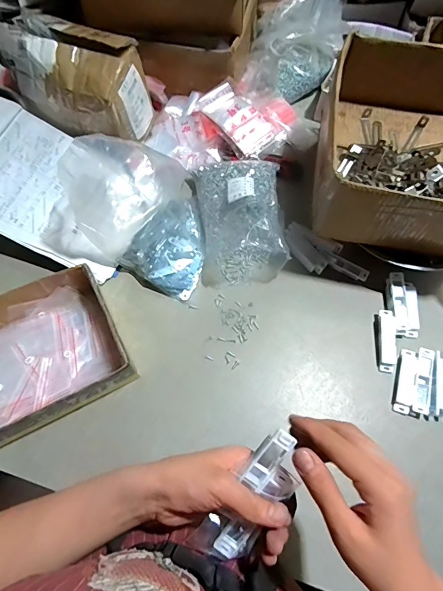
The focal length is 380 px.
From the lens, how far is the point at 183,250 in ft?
1.974

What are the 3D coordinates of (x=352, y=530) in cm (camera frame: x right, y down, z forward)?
(9.6, 17.1, 27.9)

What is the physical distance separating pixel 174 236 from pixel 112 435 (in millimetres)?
310

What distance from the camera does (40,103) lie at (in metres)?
0.645

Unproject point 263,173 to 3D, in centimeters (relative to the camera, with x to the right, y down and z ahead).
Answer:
(7.2, -20.7, 64.0)

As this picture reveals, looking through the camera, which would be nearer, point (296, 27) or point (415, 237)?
point (415, 237)

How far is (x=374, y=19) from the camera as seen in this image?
79.7cm

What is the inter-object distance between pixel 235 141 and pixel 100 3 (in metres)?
0.317

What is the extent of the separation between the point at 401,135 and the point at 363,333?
1.171 ft

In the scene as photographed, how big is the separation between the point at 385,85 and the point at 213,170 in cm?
31.8

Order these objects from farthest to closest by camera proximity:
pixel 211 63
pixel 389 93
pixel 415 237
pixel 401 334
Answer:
pixel 211 63 > pixel 389 93 > pixel 401 334 > pixel 415 237

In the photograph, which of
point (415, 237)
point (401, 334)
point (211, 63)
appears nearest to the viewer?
point (415, 237)

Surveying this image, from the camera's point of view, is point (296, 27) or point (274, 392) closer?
point (274, 392)

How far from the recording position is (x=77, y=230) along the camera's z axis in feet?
2.025

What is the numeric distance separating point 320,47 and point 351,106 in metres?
0.188

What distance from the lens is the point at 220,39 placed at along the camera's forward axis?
2.265 feet

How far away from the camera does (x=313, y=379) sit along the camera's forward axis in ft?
1.813

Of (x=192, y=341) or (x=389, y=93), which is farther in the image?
(x=389, y=93)

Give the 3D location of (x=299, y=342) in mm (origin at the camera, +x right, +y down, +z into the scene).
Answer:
(118, 71, 572)

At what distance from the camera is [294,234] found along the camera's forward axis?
64.0 centimetres

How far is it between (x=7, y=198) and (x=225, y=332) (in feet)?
1.359

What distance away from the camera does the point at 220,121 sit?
2.298ft

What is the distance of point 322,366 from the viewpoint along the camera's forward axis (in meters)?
0.559
